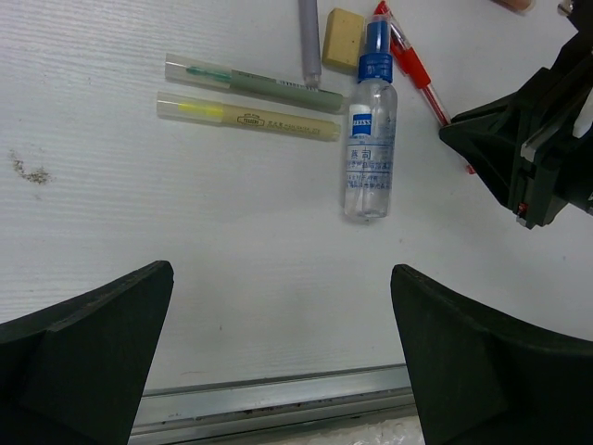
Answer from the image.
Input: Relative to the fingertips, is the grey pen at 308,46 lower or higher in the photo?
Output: The grey pen at 308,46 is higher in the photo.
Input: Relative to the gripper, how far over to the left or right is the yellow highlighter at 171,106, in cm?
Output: Around 6.7 cm left.
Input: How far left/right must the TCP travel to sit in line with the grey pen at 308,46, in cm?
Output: 1.5 cm right to line up with the grey pen at 308,46.
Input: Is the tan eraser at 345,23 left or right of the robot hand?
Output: I'd say right.
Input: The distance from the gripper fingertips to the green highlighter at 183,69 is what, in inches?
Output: 5.6 in in a straight line.
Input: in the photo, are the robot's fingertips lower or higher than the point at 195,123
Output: The robot's fingertips are lower in the photo.
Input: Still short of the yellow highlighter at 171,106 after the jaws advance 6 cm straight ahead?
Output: Yes
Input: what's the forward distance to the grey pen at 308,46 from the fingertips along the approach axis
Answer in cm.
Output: Roughly 15.6 cm.
